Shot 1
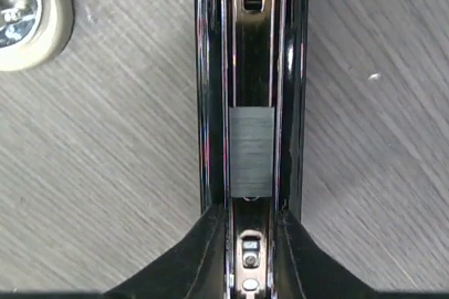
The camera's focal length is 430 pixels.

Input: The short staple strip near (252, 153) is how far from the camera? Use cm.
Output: 13 cm.
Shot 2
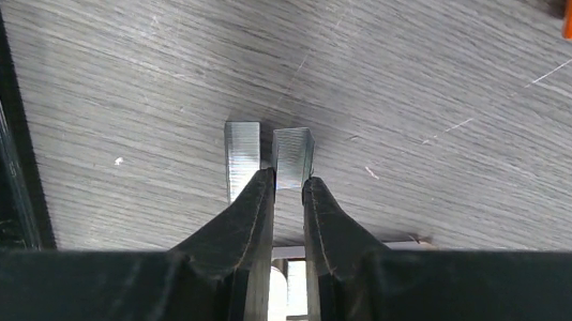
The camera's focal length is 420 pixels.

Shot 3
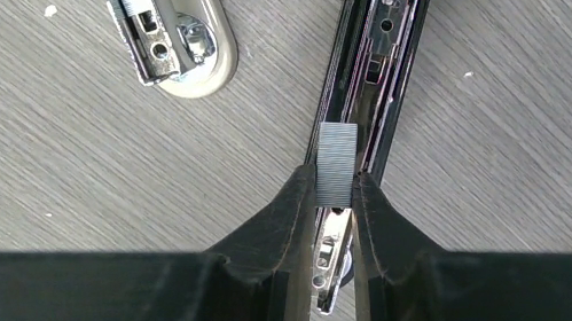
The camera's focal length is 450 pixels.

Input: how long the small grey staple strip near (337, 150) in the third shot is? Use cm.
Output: 3 cm.
